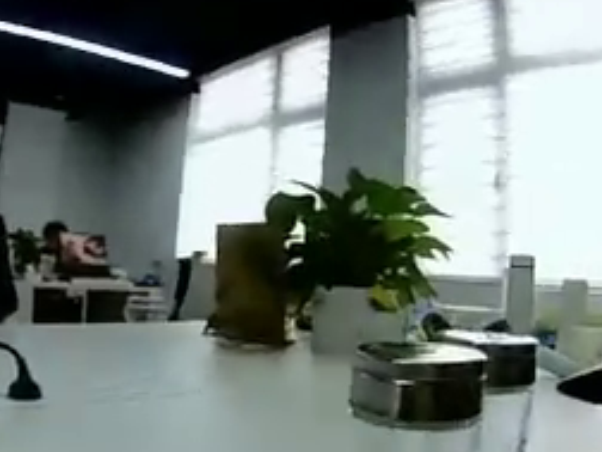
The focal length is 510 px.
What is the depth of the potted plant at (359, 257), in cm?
100.7
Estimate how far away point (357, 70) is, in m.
3.038
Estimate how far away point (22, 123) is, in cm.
444.5
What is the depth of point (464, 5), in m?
2.535
